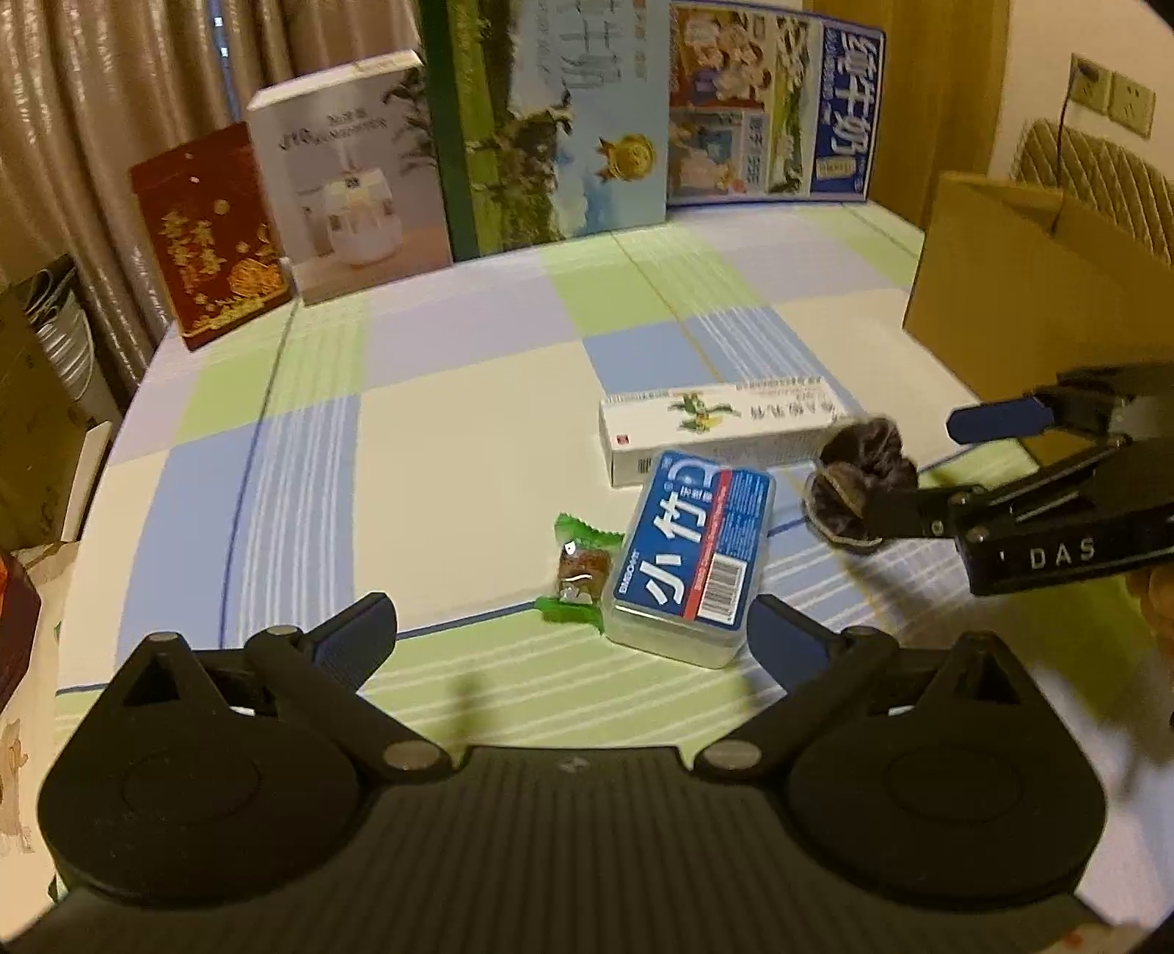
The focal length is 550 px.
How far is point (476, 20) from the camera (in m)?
0.295
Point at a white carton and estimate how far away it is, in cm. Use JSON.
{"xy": [772, 422], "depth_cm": 25.3}
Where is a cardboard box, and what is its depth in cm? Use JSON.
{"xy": [1029, 286], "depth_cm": 22.6}
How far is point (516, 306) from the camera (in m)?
0.386
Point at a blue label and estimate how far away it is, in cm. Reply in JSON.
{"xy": [690, 558], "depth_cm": 20.1}
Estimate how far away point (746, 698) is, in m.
0.190
